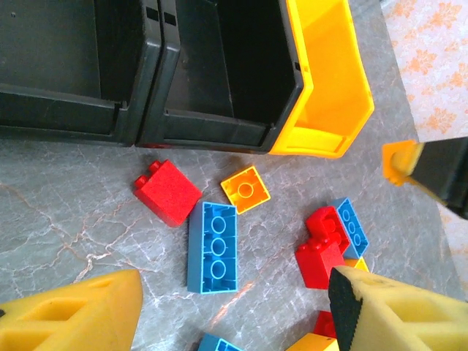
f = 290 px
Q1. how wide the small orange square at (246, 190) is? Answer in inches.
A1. 1.3 in

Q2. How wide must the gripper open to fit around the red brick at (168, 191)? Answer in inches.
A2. 1.5 in

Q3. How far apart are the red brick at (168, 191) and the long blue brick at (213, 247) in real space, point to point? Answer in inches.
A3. 2.2 in

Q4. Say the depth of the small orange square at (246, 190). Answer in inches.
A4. 9.7 in

